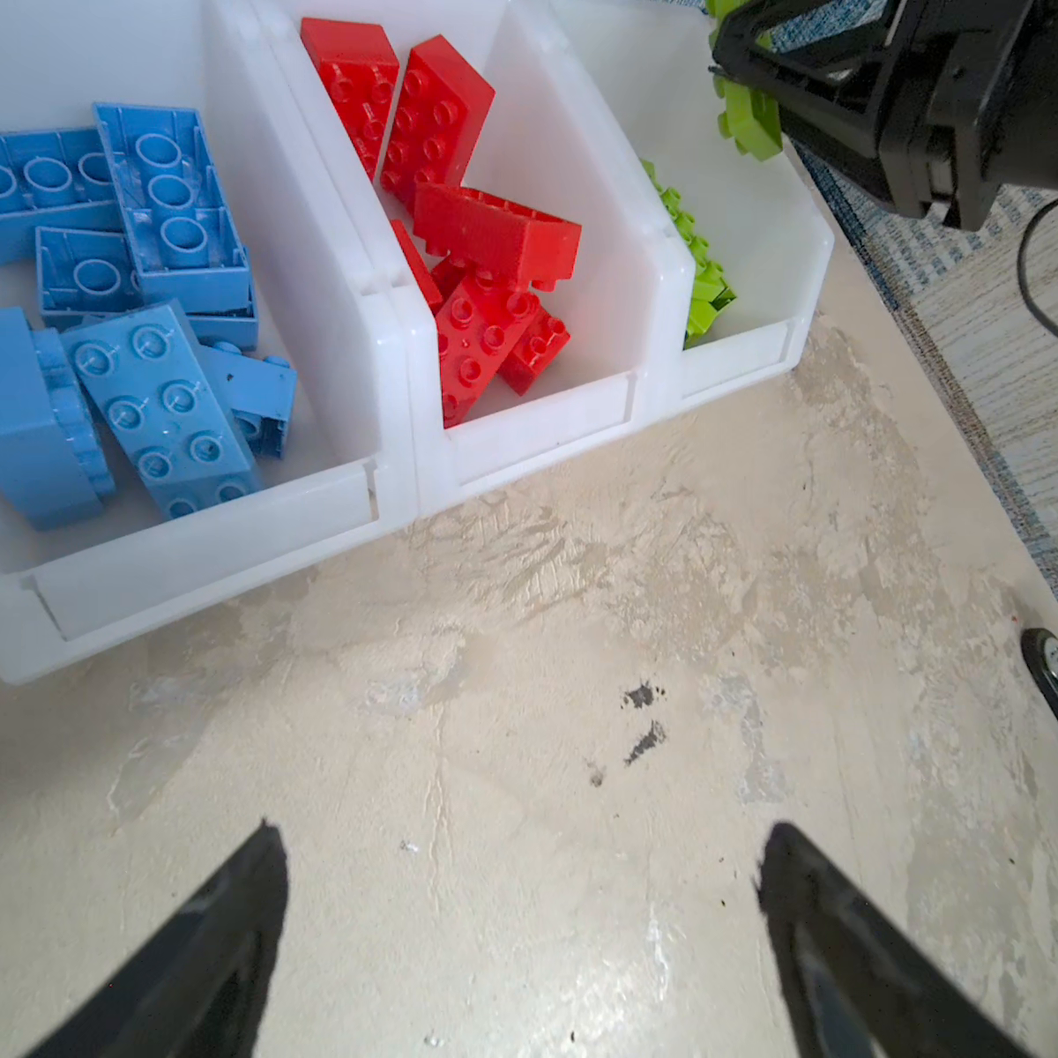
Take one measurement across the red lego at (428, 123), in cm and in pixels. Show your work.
Actual span: about 3.7 cm
Endpoints: (394, 115), (478, 137)
Span in the image = sqrt((478 - 394)^2 + (137 - 115)^2) = 87 px
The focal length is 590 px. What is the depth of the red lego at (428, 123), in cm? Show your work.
Depth = focal length * actual span / span in the image = 590 * 3.7 / 87 = 25.1 cm
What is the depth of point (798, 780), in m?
0.281
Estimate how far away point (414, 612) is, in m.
0.231
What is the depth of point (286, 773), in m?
0.197
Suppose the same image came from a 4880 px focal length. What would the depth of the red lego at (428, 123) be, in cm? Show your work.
Depth = focal length * actual span / span in the image = 4880 * 3.7 / 87 = 207.5 cm
